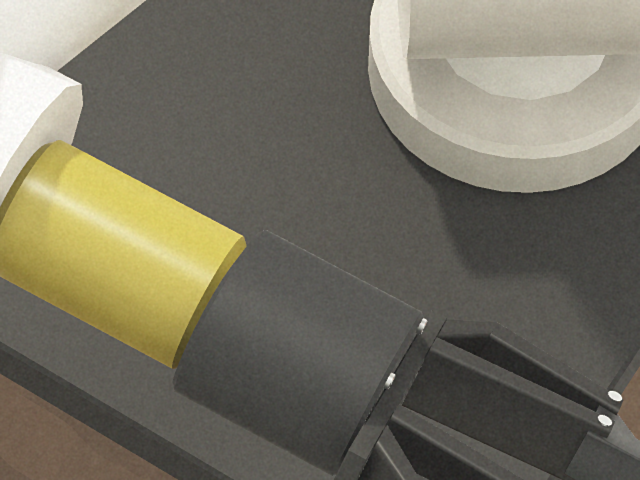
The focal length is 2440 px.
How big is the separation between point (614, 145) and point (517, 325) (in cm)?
9.2

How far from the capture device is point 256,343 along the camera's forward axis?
694 mm

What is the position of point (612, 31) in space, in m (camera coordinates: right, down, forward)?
(0.120, -0.086, 1.004)

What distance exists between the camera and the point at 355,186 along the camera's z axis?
3.551 feet

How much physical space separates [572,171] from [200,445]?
20.4 centimetres

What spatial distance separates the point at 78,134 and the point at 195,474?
0.172 meters

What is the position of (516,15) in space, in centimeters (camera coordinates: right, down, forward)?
(8.0, -9.1, 99.6)

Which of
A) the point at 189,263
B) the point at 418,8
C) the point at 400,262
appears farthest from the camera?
the point at 400,262

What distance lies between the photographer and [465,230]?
1071mm

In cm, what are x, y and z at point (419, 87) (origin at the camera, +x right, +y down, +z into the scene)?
(4.3, -6.7, 106.8)

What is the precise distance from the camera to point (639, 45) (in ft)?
3.338

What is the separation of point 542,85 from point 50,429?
108.3cm

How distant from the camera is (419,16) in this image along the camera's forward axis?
994 mm

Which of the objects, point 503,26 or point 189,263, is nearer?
point 189,263

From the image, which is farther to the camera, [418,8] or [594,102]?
[594,102]

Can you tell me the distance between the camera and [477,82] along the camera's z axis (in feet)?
3.498

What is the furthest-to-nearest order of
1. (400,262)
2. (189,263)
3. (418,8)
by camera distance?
1. (400,262)
2. (418,8)
3. (189,263)

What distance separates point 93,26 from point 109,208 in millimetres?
62

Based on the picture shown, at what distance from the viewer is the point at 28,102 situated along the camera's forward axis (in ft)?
2.305

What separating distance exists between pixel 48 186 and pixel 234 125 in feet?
1.290

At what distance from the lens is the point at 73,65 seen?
1.115m

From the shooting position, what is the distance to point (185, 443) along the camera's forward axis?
101.5 centimetres
